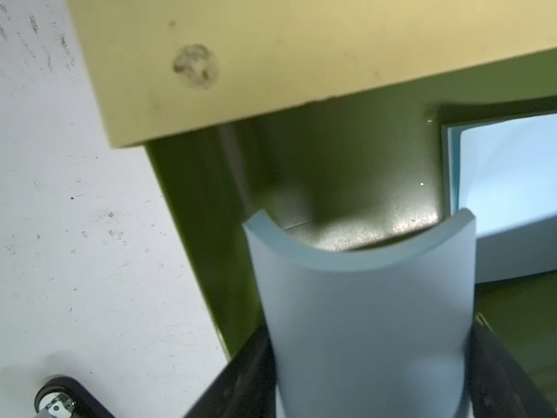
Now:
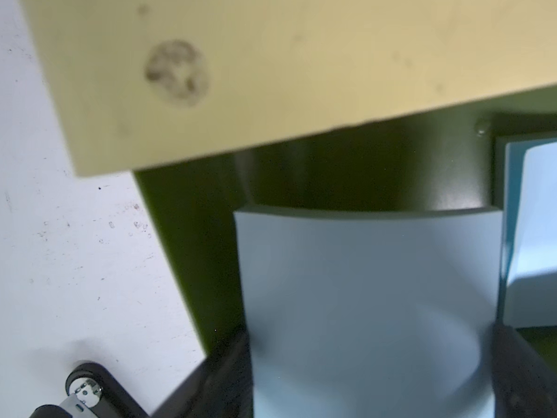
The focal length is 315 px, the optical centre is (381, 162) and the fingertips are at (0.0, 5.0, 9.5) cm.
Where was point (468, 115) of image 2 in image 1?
[417, 107]
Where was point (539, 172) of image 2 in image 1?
[475, 151]
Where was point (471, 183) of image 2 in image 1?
[424, 163]
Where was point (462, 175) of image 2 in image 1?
[416, 157]
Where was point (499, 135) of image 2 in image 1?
[443, 123]
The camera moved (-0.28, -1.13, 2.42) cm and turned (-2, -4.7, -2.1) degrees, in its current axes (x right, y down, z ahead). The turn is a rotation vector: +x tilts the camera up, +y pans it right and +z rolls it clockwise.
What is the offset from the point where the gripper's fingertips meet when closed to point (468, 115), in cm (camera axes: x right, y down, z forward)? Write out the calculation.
In image 1: (417, 107)
Lens distortion: small
Corrected for the turn = (417, 107) rotated by (2, 4.7, 2.1) degrees = (446, 97)
Disparity in x = 446 − 468 = -22 px
Pixels from centre = 446 − 381 = 65 px
Depth = (focal length × move right − pixels from centre × move ahead) / disparity = (315 × (-0.28) − 65 × 2.42) / (-22) = (-88.2 − 157.3) / (-22) = -245.5 / (-22) = 11.2 cm
Right of the camera = (x − centre x) × depth / focal length = (468 − 381) × 11.2 / 315 = 3.1 cm
Down from the camera = (y − centre y) × depth / focal length = (115 − 162) × 11.2 / 315 = -1.7 cm
Offset = (right, down, depth) − fingertips = (3.1, -1.7, 11.2) − (0.0, 5.0, 9.5) = (3.1, -6.7, 1.7) cm
Between the fingers? no
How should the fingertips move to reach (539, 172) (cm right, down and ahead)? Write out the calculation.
In image 1: (475, 151)
Lens distortion: small
Corrected for the turn = (475, 151) rotated by (2, 4.7, 2.1) degrees = (505, 144)
Disparity in x = 505 − 539 = -34 px
Pixels from centre = 505 − 381 = 124 px
Depth = (focal length × move right − pixels from centre × move ahead) / disparity = (315 × (-0.28) − 124 × 2.42) / (-34) = (-88.2 − 300.08) / (-34) = -388.28 / (-34) = 11.4 cm
Right of the camera = (x − centre x) × depth / focal length = (539 − 381) × 11.4 / 315 = 5.7 cm
Down from the camera = (y − centre y) × depth / focal length = (172 − 162) × 11.4 / 315 = 0.4 cm
Offset = (right, down, depth) − fingertips = (5.7, 0.4, 11.4) − (0.0, 5.0, 9.5) = (5.7, -4.6, 1.9) cm
Between the fingers? no
